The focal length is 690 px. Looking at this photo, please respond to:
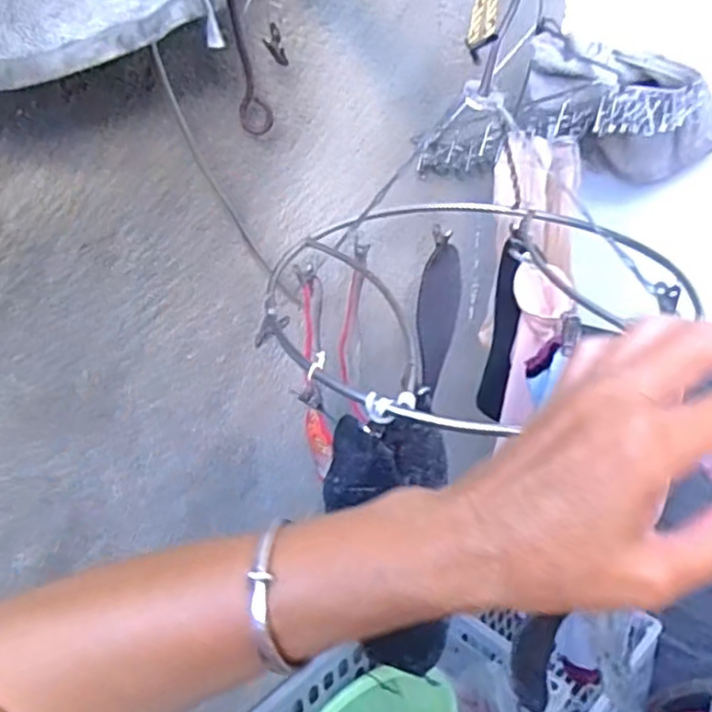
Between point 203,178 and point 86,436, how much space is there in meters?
0.264

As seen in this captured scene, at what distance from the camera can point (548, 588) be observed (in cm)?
23.3

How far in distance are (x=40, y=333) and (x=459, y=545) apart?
45.1 cm

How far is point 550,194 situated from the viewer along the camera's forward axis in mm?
796

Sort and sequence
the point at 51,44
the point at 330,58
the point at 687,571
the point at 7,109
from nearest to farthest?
the point at 687,571 < the point at 51,44 < the point at 7,109 < the point at 330,58

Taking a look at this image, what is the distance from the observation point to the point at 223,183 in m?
0.650

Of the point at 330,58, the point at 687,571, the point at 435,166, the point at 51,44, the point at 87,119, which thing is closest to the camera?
the point at 687,571

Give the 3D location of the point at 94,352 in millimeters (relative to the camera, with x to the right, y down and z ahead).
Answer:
(-238, -3, 606)

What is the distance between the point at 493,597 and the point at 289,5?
598 mm

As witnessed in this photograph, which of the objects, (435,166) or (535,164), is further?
(435,166)

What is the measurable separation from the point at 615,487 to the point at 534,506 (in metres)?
0.026

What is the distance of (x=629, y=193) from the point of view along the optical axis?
1.070 meters

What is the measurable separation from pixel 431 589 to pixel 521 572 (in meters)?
0.030

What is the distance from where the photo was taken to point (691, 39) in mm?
997

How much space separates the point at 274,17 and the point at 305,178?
16.0cm

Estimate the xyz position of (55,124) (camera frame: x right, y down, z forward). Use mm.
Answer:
(-236, -181, 520)

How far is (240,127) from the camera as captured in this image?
654mm

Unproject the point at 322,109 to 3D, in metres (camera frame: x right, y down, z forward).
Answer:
(-0.038, -0.262, 0.726)

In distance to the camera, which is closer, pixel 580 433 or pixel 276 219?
pixel 580 433

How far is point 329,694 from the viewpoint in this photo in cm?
105.3

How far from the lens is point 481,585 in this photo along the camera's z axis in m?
0.236

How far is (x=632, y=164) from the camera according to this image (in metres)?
0.959
